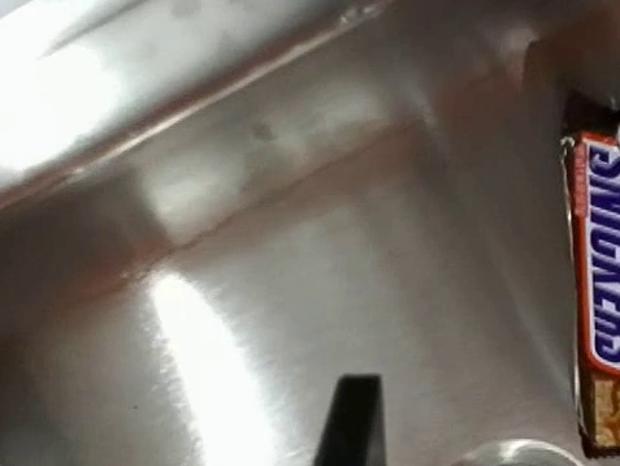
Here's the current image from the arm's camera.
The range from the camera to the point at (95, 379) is 365 mm.
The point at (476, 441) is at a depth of 342 mm.
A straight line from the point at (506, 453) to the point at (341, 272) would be 90 mm long.
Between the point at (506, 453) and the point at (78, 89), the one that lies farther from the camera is the point at (506, 453).
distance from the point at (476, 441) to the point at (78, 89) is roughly 193 mm
